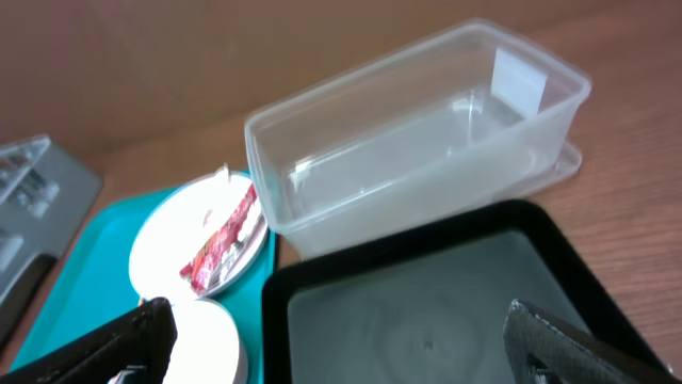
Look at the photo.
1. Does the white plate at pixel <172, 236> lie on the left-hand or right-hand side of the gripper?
left
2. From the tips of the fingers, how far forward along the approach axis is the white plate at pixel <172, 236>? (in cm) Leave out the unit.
31.4
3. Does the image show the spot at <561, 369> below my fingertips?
yes
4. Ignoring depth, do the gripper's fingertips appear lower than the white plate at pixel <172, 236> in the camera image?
yes
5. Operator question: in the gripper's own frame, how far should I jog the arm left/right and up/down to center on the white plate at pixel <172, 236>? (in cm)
left by 22.1, then down by 17.2
